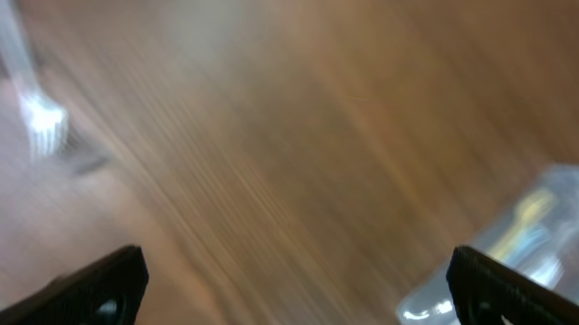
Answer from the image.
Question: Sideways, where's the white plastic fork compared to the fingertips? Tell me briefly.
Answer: About 26.1 cm to the left, I think.

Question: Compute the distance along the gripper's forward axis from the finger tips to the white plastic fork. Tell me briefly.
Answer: 23.5 cm.

